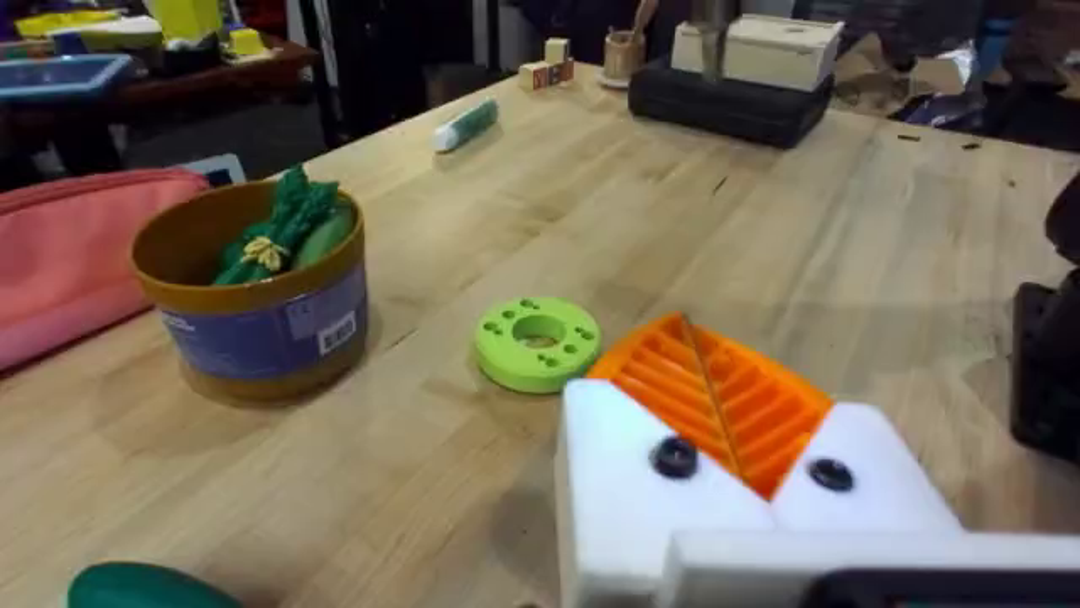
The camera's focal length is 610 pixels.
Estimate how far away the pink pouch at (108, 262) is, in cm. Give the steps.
True size ≈ 11.1 cm
Edge pixels: (98, 175), (116, 321)
Size in the image = √((116 - 98)² + (321 - 175)²) = 147 px
Distance from the camera = focal length × true size / size in the image = 610 × 11.1 / 147 = 46.1 cm
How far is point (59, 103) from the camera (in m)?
1.159
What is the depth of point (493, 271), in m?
0.531
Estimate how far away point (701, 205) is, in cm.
63.6
